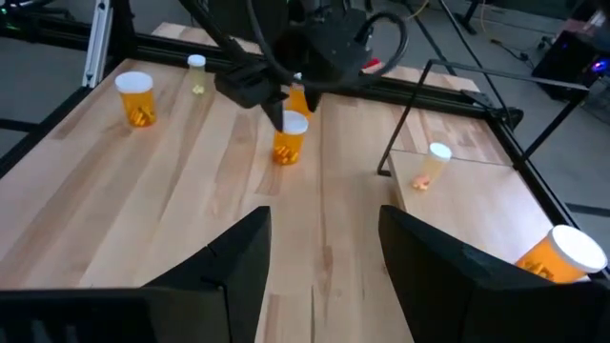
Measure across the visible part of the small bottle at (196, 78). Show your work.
Real span ≈ 6.5 cm
Edges: (196, 54), (196, 93)
Apparent span = 93 - 54 = 39 px
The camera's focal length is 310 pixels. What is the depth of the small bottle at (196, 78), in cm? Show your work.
Distance from the camera = focal length * real span / apparent span = 310 * 6.5 / 39 = 51.7 cm
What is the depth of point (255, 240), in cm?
8.0
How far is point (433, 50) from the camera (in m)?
3.257
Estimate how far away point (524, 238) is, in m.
0.360
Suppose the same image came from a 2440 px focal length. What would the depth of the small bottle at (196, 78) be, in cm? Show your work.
Distance from the camera = focal length * real span / apparent span = 2440 * 6.5 / 39 = 406.7 cm
